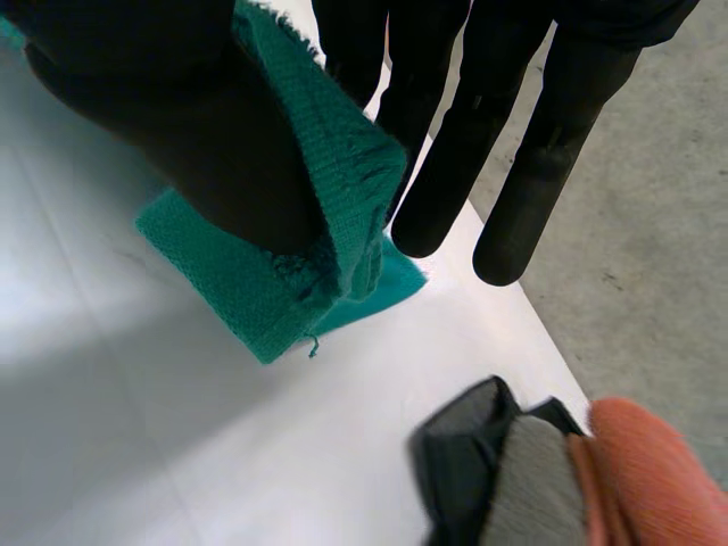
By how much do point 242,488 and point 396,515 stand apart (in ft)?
0.355

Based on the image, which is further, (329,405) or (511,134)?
(511,134)

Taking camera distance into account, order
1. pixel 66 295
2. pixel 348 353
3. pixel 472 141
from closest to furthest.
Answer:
1. pixel 472 141
2. pixel 66 295
3. pixel 348 353

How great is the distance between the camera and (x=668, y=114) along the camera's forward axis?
0.509 metres

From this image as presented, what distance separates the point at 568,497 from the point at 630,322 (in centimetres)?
39.1

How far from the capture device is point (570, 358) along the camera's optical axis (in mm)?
628

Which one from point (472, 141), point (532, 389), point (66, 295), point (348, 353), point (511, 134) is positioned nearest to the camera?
point (472, 141)

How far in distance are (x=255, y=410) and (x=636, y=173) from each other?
0.527m

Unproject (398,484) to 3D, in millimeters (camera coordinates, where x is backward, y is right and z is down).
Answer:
(-289, 25, 139)

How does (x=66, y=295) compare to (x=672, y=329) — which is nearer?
(x=66, y=295)

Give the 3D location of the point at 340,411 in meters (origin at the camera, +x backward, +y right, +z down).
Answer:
(-0.282, -0.012, 0.089)

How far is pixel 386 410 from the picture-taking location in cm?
31.1

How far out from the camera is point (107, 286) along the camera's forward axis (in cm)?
21.5

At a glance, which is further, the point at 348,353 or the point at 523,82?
the point at 523,82

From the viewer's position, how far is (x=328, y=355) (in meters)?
0.298

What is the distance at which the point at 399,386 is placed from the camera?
33.5 centimetres

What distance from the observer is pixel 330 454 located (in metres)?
0.262

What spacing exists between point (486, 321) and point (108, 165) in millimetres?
397

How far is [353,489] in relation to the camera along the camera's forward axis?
0.262 m

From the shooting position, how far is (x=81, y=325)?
19.9 centimetres

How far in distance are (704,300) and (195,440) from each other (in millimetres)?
583

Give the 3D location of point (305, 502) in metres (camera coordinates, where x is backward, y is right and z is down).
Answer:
(-0.238, -0.029, 0.124)

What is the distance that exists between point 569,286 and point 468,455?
399 mm
